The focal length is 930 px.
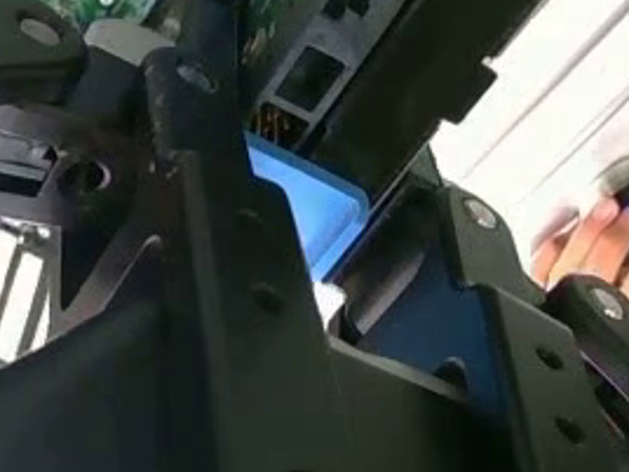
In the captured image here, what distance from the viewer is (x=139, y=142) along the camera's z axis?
0.367ft

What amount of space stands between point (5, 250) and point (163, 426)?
49.4 cm

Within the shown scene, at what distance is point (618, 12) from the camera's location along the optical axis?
0.50 meters

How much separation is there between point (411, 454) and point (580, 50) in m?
0.47

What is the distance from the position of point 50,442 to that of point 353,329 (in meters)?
0.07

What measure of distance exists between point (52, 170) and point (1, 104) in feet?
0.03

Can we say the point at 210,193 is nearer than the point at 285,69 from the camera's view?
Yes

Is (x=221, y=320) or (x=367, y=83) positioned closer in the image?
(x=221, y=320)

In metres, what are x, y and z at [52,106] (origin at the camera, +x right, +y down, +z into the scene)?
(-0.032, -0.015, 0.109)

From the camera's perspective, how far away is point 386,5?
12.4 cm

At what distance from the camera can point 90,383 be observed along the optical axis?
0.08 m

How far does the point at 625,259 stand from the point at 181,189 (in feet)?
1.60

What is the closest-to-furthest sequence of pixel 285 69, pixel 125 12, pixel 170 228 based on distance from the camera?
pixel 170 228 < pixel 285 69 < pixel 125 12

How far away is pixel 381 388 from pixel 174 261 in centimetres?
2.4

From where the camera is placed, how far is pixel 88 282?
10.9 centimetres

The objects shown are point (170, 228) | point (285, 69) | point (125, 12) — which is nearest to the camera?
point (170, 228)

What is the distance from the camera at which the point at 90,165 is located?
0.11 meters

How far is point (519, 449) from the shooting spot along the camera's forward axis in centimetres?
8.9

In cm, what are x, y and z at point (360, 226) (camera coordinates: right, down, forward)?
(0.6, -0.2, 13.7)

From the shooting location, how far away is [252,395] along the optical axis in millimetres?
75

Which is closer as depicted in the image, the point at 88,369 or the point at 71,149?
the point at 88,369

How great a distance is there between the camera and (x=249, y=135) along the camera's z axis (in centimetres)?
12.6

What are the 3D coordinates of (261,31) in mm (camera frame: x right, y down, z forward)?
(-8, -32, 142)
